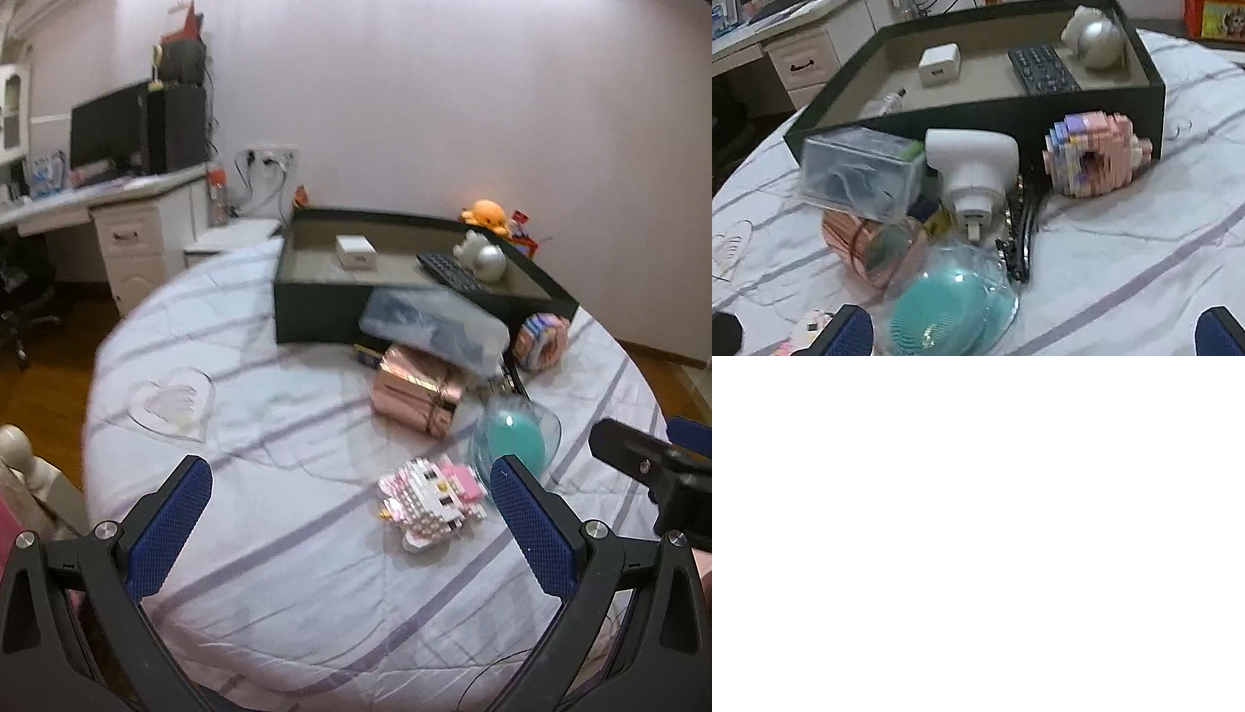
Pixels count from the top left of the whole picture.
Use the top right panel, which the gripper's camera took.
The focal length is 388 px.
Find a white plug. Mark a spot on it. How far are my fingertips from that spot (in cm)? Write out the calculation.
Where the fingertips would meet: at (1034, 308), depth ~ 12.9 cm
White plug: at (970, 172), depth ~ 21.9 cm
Ahead = object depth - fingertip depth = 21.9 - 12.9 = 9.0 cm
Right of the fingertips ~ -3.6 cm
Down from the fingertips ~ -5.3 cm
Total distance = sqrt(ahead**2 + right**2 + down**2) = sqrt(9.0**2 + (-3.6)**2 + (-5.3)**2) = 11.0 cm
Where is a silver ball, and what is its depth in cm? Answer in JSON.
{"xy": [1097, 45], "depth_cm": 33.3}
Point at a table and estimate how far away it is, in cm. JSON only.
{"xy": [1165, 304], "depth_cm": 17.6}
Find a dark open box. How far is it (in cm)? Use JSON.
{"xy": [1102, 106], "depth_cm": 23.2}
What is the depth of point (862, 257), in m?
0.187
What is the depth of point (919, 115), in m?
0.239
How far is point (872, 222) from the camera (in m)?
0.192
